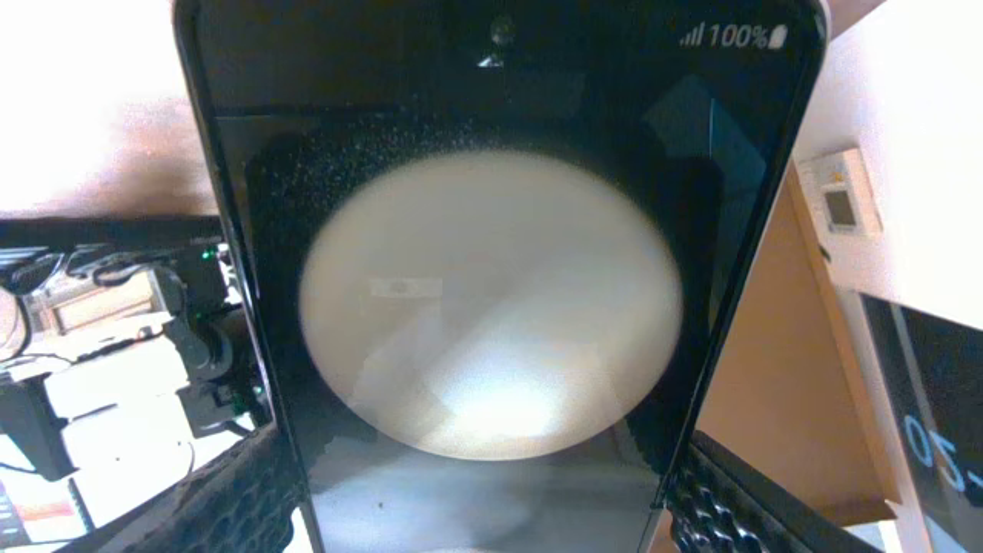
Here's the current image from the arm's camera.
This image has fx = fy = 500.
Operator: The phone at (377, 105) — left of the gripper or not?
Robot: yes
